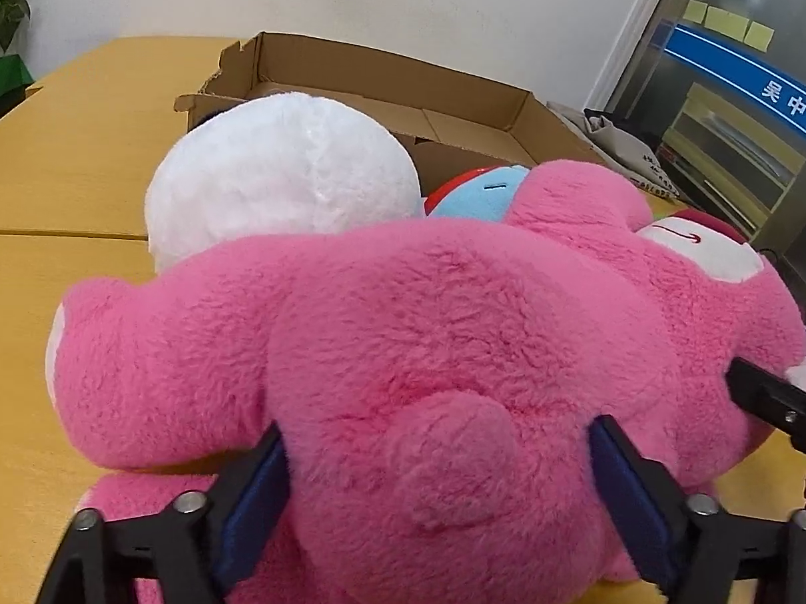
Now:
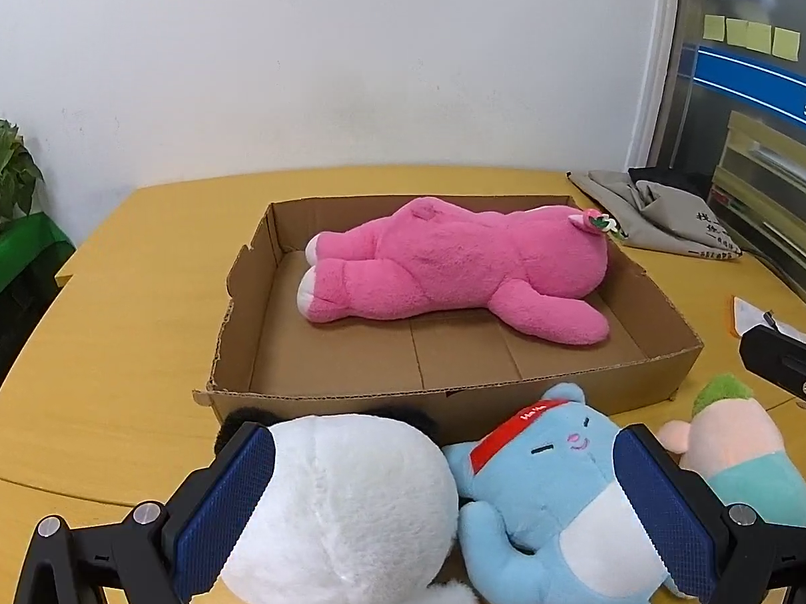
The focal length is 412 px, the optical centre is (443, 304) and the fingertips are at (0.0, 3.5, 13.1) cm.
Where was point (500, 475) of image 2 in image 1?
[455, 205]
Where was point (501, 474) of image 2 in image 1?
[455, 204]
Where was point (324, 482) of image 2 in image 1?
[321, 111]
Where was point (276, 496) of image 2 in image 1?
[270, 114]
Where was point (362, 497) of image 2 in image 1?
[353, 132]
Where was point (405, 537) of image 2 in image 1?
[387, 180]
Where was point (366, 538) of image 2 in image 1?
[352, 161]
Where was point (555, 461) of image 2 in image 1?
[507, 195]
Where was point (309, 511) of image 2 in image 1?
[301, 126]
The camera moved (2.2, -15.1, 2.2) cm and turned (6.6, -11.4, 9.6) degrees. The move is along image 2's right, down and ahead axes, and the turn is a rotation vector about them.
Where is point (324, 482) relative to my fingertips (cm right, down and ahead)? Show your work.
Match in image 1: (321, 111)
Lens distortion: too large to triangulate
Depth ~ 18.0 cm
Right of the camera ~ -5.7 cm
Down from the camera ~ 8.6 cm
Offset = (right, down, depth) - fingertips = (-5.7, 8.6, 18.0) - (0.0, 3.5, 13.1) = (-5.7, 5.1, 4.9) cm
Between the fingers? no
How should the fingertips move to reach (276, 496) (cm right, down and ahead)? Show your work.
Match in image 1: (270, 114)
Lens distortion: too large to triangulate
Depth ~ 17.2 cm
Right of the camera ~ -8.1 cm
Down from the camera ~ 9.4 cm
Offset = (right, down, depth) - fingertips = (-8.1, 9.4, 17.2) - (0.0, 3.5, 13.1) = (-8.1, 5.9, 4.1) cm
Between the fingers? no
